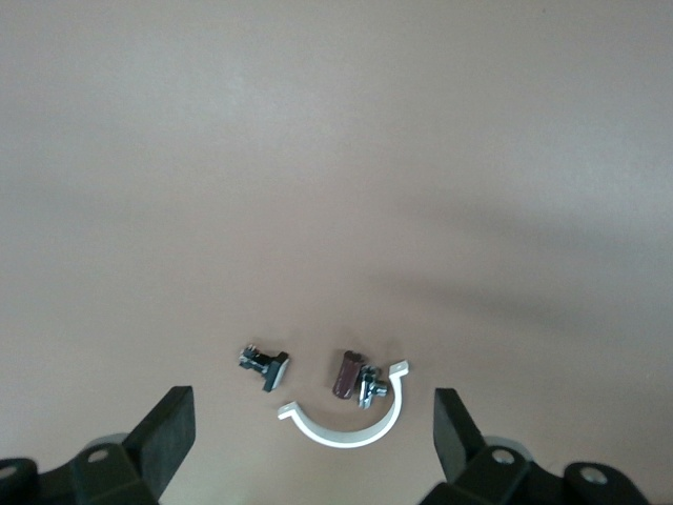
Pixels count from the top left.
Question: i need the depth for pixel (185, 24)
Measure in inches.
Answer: 19.0 in

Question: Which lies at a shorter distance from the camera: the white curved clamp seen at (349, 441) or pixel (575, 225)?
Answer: pixel (575, 225)

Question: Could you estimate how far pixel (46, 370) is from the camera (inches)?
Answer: 24.2 in

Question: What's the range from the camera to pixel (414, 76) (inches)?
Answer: 18.8 in

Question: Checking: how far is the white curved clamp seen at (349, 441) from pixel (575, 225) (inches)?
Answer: 16.6 in

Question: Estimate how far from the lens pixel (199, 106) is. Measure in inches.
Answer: 19.9 in

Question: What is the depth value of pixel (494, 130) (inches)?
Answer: 19.2 in

